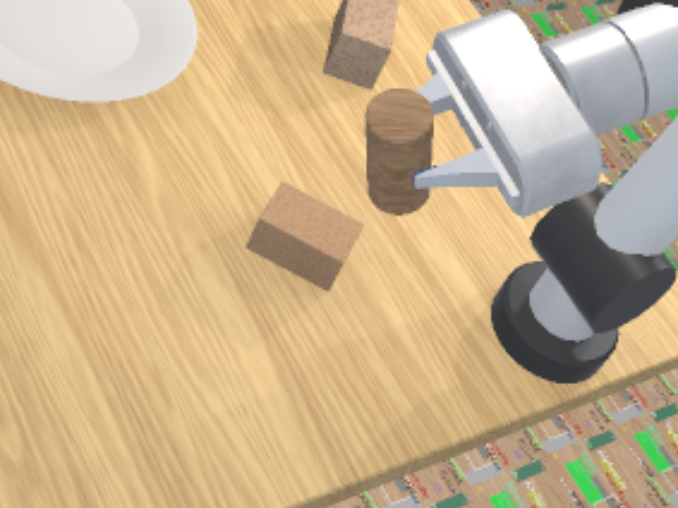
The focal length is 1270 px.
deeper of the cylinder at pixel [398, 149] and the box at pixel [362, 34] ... box
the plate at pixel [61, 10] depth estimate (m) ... 1.20
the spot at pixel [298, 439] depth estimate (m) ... 0.99
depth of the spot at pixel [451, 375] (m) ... 1.08
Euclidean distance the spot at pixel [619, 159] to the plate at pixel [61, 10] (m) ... 1.66
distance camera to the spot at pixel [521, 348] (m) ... 1.10
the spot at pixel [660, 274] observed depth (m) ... 1.03
